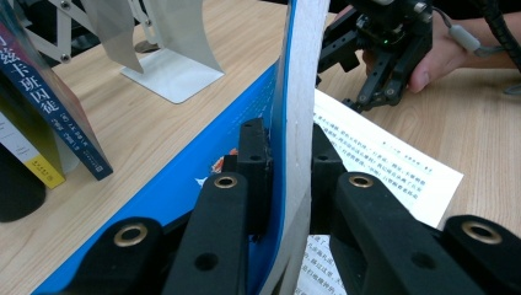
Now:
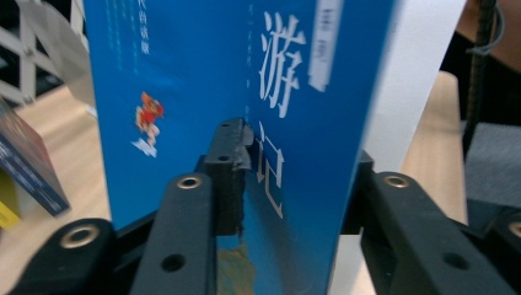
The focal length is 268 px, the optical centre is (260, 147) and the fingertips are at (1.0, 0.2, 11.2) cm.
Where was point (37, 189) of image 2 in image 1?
[82, 149]
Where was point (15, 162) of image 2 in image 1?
[61, 118]
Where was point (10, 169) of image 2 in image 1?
[56, 124]
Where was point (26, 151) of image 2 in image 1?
[69, 108]
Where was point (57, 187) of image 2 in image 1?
[98, 148]
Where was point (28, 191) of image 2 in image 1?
[73, 149]
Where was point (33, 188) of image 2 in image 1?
[78, 147]
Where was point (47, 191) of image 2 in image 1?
[91, 151]
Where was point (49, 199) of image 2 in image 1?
[93, 160]
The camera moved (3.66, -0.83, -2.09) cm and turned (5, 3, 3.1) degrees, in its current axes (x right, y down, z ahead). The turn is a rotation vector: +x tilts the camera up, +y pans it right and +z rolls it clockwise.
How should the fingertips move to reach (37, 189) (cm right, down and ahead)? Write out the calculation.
In image 1: (82, 149)
Lens distortion: small
With the camera's turn undone = (82, 149) rotated by (-5, -3, -3.1) degrees = (61, 183)
Shift in x = 61 - 37 = 24 px
Pixels from centre = 61 - 260 = -199 px
Depth = (focal length · move right - pixels from centre · move ahead) / shift = (268 · 3.66 - (-199) · (-2.09)) / 24 = (980.88 - 415.91) / 24 = 564.97 / 24 = 23.5 cm
Right of the camera ≈ -19.8 cm
Down from the camera ≈ 3.7 cm
From the fingertips = (right, down, depth) - fingertips = (-19.8, 3.7, 23.5) - (1.0, 0.2, 11.2) = (-20.8, 3.5, 12.3) cm
Between the fingers? no
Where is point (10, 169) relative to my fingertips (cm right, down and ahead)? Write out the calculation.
In image 1: (56, 124)
Lens distortion: small
With the camera's turn undone = (56, 124) rotated by (-5, -3, -3.1) degrees = (33, 159)
Shift in x = 33 - 10 = 23 px
Pixels from centre = 33 - 260 = -227 px
Depth = (focal length · move right - pixels from centre · move ahead) / shift = (268 · 3.66 - (-227) · (-2.09)) / 23 = (980.88 - 474.43) / 23 = 506.45 / 23 = 22.0 cm
Right of the camera ≈ -20.8 cm
Down from the camera ≈ 1.8 cm
From the fingertips = (right, down, depth) - fingertips = (-20.8, 1.8, 22.0) - (1.0, 0.2, 11.2) = (-21.8, 1.6, 10.8) cm
Between the fingers? no
